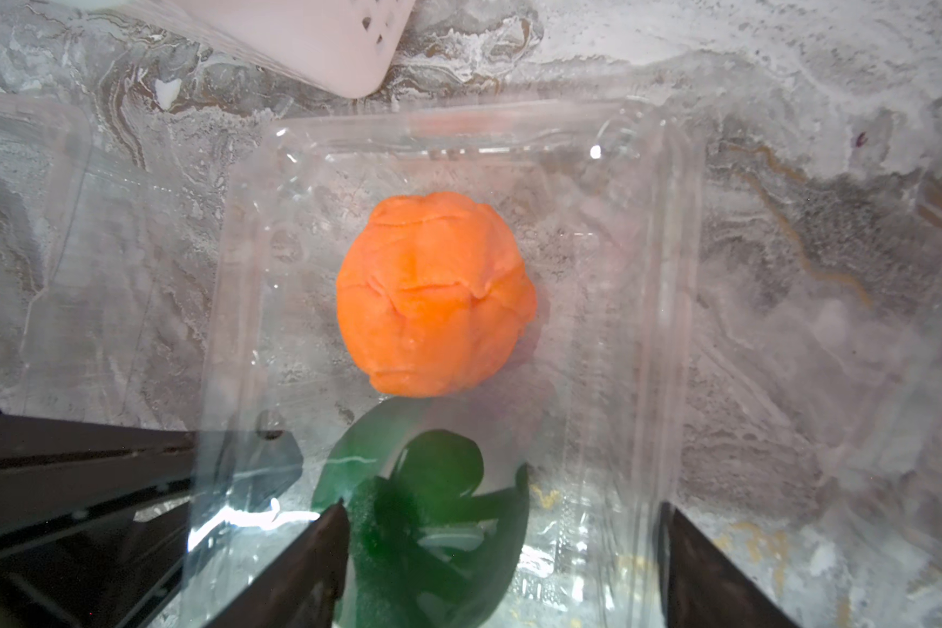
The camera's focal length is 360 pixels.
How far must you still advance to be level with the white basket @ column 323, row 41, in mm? 95
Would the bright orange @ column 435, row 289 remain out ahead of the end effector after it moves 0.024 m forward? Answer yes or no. yes
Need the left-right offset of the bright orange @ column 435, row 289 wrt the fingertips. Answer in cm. left: 1.9
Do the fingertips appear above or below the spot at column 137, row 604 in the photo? above
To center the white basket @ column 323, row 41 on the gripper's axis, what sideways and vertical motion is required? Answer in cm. left: 6.3, up: 11.2
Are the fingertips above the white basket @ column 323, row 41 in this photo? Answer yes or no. no
